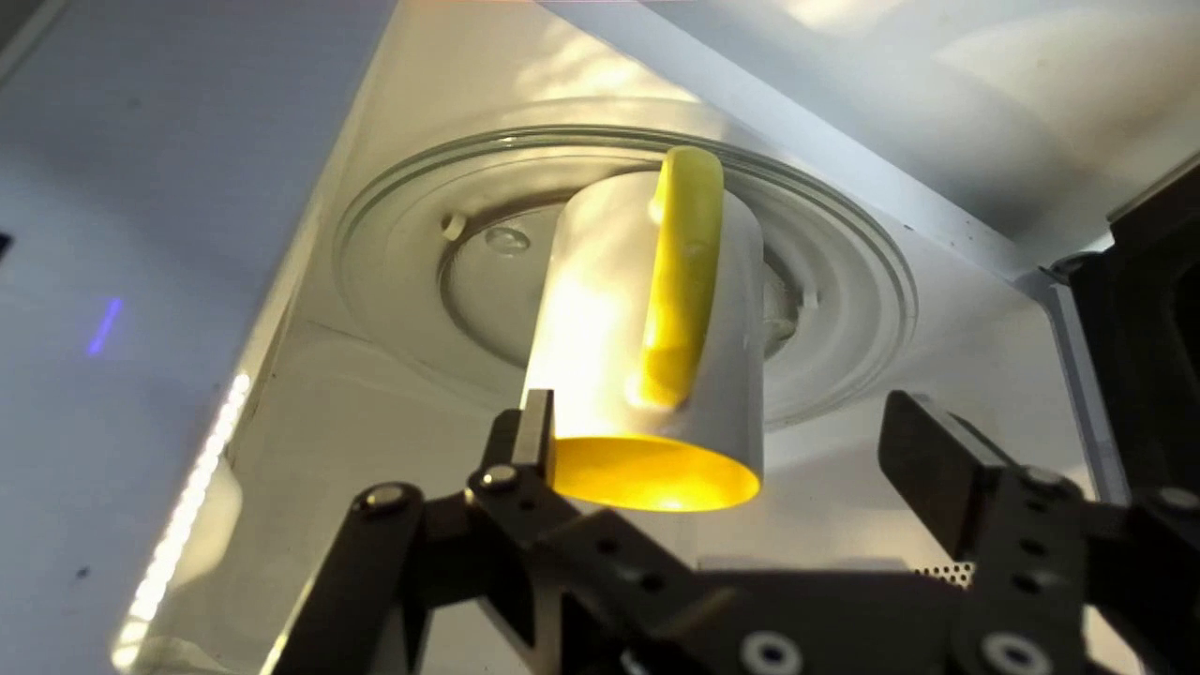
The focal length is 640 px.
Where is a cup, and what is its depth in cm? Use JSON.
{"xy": [610, 280], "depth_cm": 20.1}
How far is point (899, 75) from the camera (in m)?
0.235
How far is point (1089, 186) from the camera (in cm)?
26.4
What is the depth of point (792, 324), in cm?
30.5
